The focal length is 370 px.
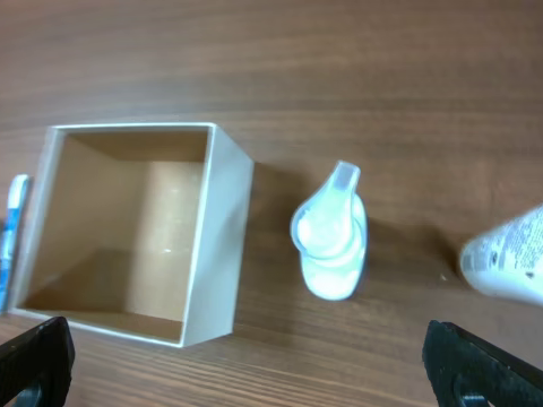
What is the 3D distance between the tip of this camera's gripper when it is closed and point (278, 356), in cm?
28.4

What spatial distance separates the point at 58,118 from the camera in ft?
1.665

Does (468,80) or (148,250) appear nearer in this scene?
(468,80)

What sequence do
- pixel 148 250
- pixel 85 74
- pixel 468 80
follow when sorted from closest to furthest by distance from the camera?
pixel 468 80 → pixel 148 250 → pixel 85 74

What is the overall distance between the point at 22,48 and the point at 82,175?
1.085 feet

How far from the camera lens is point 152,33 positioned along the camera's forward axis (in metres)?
0.493

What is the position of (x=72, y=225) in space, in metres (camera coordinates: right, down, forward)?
(-0.216, 0.024, 0.391)

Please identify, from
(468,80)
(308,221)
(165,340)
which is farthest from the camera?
(468,80)

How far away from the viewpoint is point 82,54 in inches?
20.54

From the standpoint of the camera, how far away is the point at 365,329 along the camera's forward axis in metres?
0.340

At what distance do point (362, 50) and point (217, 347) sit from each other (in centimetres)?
35.1

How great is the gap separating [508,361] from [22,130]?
627mm

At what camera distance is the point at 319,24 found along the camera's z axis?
1.388 feet

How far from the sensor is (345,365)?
1.107 feet

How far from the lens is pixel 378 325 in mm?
338

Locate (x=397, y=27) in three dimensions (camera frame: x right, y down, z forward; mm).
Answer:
(135, -189, 396)

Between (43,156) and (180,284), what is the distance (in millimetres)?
287

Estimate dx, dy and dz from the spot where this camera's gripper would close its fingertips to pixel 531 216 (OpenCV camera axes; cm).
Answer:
(14.7, -2.7, 11.2)

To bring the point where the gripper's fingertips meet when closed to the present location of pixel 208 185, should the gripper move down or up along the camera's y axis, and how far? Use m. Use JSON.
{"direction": "up", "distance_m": 0.049}

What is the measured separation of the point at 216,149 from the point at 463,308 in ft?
0.831

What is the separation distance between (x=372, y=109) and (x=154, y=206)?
0.877 ft

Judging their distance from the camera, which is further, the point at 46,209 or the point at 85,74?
the point at 85,74

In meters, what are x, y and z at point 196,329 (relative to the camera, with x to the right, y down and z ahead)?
(-0.061, 0.101, 0.293)

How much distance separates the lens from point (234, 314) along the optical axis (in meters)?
0.376

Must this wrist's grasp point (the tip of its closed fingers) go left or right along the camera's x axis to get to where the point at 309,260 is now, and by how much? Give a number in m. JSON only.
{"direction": "right", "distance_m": 0.029}

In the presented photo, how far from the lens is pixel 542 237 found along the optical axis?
0.186 metres

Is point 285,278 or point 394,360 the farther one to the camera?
point 285,278
